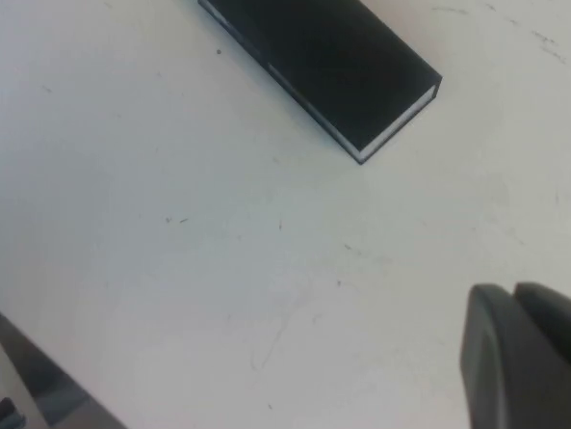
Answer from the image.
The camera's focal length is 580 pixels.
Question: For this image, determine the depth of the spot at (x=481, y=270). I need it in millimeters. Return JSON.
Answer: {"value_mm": 375}

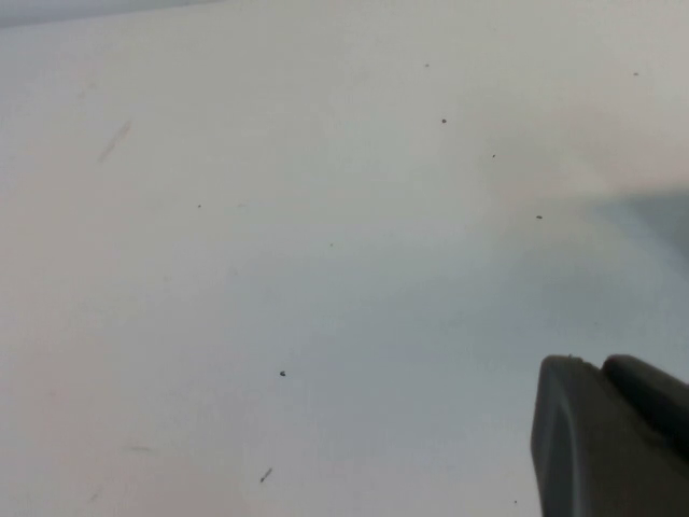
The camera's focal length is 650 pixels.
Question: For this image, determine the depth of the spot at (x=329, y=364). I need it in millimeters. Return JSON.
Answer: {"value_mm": 284}

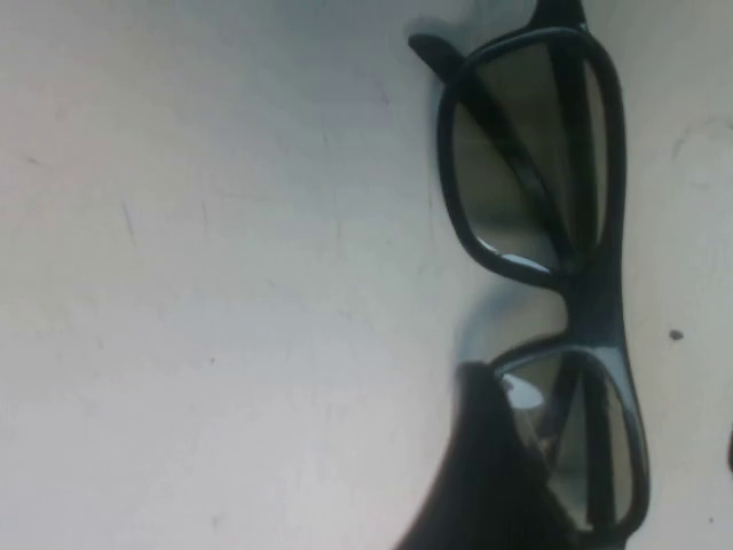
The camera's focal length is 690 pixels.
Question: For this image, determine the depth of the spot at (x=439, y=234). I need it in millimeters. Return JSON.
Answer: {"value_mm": 200}

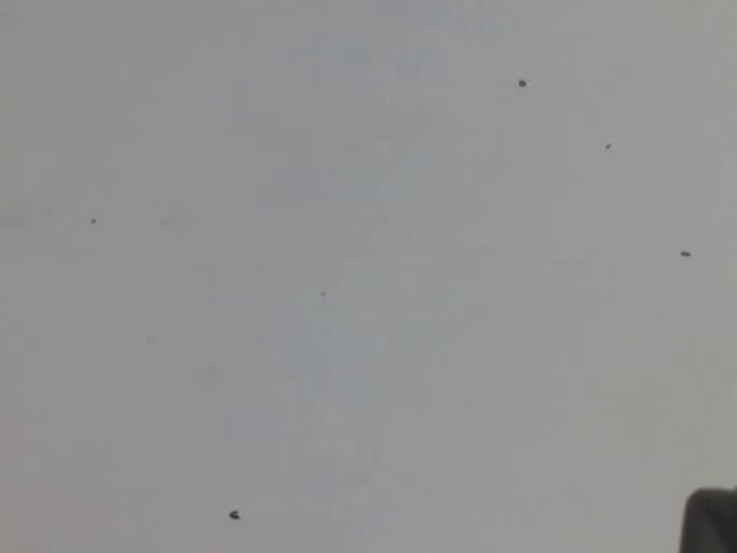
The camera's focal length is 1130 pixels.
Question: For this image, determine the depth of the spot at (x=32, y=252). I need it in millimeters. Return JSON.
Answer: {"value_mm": 371}

